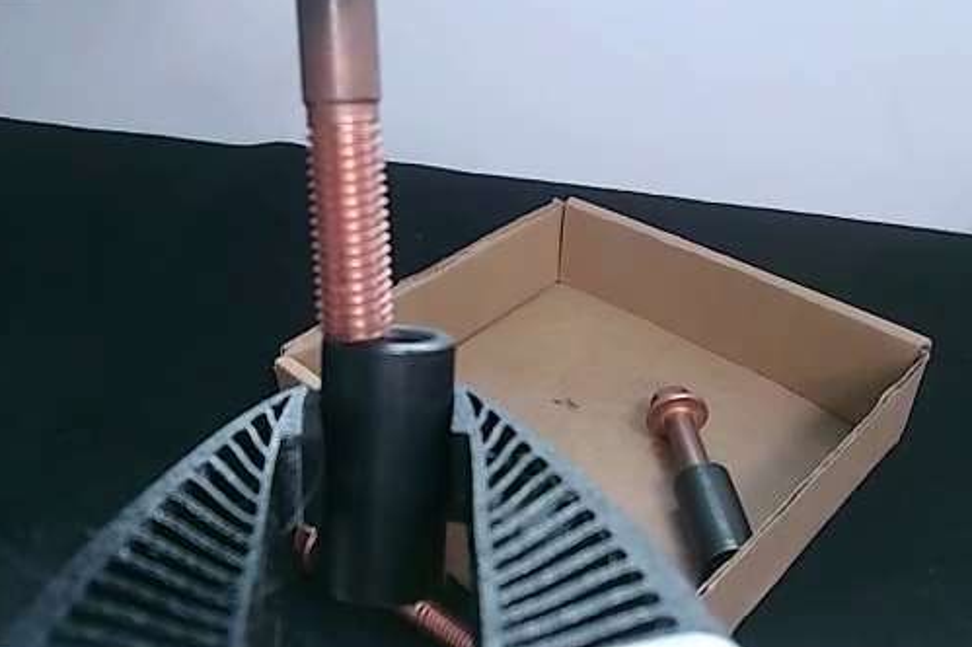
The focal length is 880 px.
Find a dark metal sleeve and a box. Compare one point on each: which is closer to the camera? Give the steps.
Dark metal sleeve: at (386, 394), depth ≈ 12.1 cm
Box: at (581, 310), depth ≈ 39.9 cm
Comparison: 12.1 < 39.9
Closer to the camera: dark metal sleeve
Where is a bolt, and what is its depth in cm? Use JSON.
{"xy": [435, 622], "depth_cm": 26.6}
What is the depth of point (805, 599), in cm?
26.6
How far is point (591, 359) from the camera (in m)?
0.37
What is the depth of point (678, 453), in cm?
30.5
